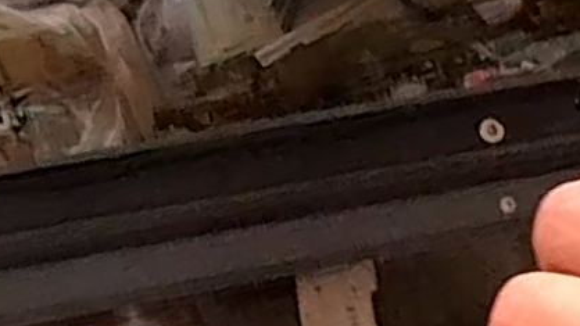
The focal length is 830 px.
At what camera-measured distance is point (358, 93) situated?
0.970 m

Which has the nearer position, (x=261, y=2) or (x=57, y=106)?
(x=261, y=2)

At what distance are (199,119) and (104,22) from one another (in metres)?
0.151

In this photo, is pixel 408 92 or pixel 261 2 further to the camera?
pixel 408 92

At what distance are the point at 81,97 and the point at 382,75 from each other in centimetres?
34.6

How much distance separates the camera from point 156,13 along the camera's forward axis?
925mm

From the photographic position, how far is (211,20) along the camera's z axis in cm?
76.2

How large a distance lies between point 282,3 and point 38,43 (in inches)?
11.23

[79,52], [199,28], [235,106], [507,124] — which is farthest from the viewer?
[235,106]

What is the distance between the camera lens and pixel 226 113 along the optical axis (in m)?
0.961

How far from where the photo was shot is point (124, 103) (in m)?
0.882

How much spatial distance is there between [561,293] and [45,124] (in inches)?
31.89

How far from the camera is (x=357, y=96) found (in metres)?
0.970

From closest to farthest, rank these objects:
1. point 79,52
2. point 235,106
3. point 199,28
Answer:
point 199,28, point 79,52, point 235,106

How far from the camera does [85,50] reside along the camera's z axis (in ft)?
2.850

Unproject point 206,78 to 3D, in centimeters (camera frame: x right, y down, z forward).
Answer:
(-9.6, -9.7, 94.6)

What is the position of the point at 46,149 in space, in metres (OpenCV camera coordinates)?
(-0.271, -0.016, 0.911)

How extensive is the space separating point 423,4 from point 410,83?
20.7 cm

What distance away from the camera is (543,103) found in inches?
14.45

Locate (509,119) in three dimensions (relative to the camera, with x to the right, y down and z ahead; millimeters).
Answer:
(96, -19, 366)

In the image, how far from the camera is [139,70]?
0.911 metres

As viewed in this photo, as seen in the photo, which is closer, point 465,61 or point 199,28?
point 199,28

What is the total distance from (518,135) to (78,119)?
24.59 inches
